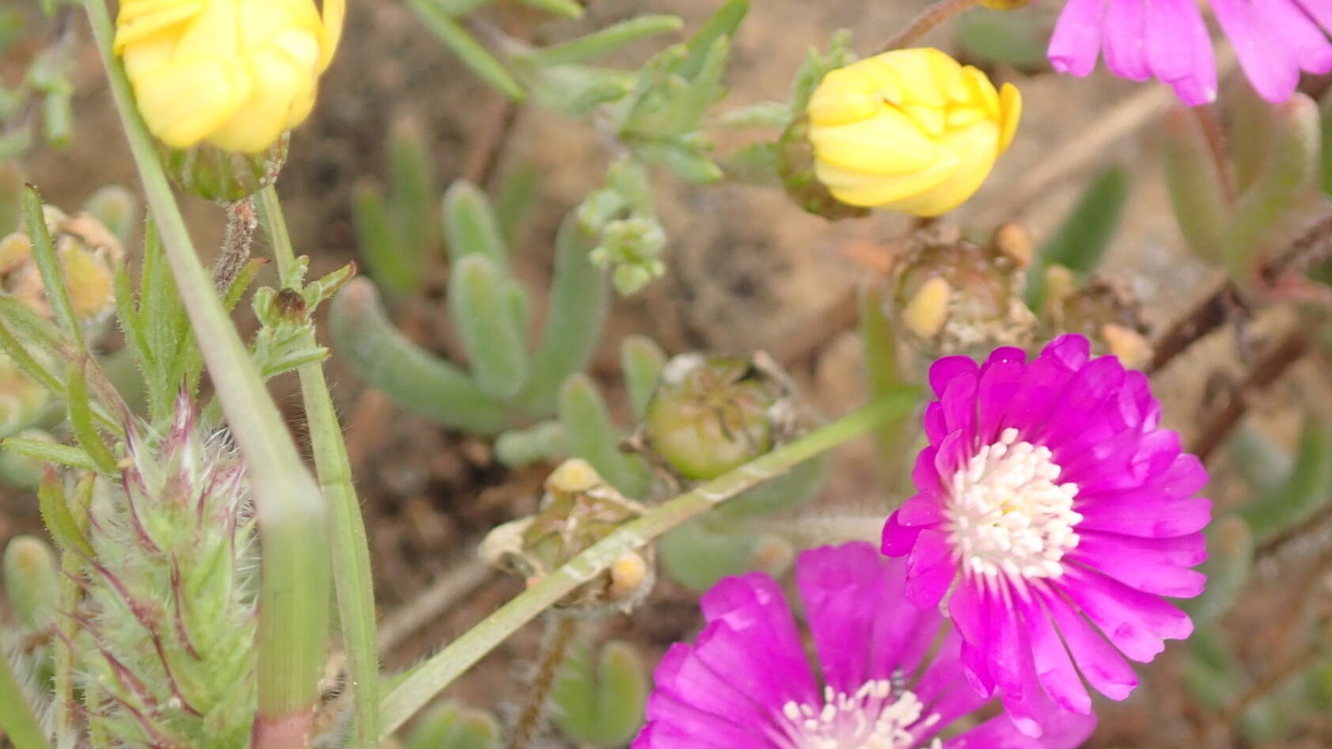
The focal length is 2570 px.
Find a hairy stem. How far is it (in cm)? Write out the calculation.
Position in the image: (616, 548)
Opposite edges: (383, 699), (913, 388)
Span in the image = sqrt((913 - 383)**2 + (699 - 388)**2) = 615 px
Actual span ~ 2.9 cm
Depth = focal length * actual span / span in the image = 2570 * 2.9 / 615 = 12.1 cm
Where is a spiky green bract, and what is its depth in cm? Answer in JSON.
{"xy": [169, 667], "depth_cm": 10.1}
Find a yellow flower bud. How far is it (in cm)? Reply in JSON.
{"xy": [225, 47], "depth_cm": 10.7}
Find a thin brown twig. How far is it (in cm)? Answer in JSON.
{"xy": [525, 733], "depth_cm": 14.3}
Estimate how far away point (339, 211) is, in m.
0.181
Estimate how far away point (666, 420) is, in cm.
13.4
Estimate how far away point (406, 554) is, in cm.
17.6
